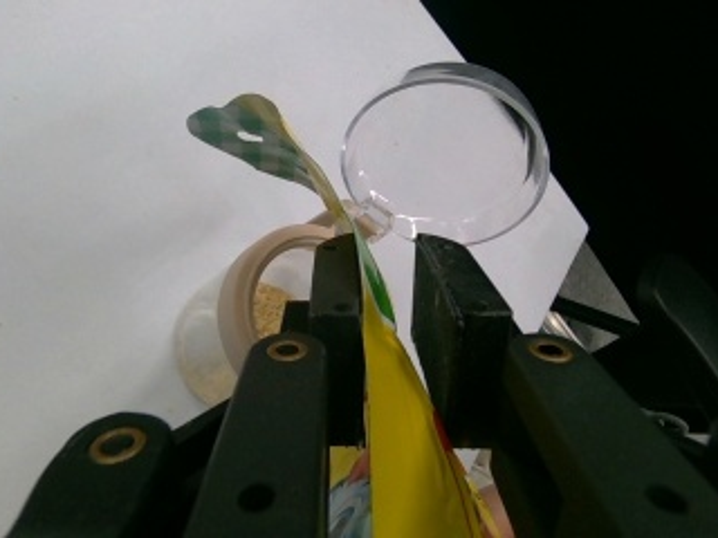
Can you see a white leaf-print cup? no
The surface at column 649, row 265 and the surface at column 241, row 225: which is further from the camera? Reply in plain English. Between the surface at column 241, row 225 and the surface at column 649, row 265, the one that lies farther from the camera is the surface at column 649, row 265.
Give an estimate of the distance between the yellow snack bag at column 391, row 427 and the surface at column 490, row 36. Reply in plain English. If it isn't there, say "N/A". The Euclidean distance from the yellow snack bag at column 391, row 427 to the surface at column 490, row 36 measures 0.726 m.
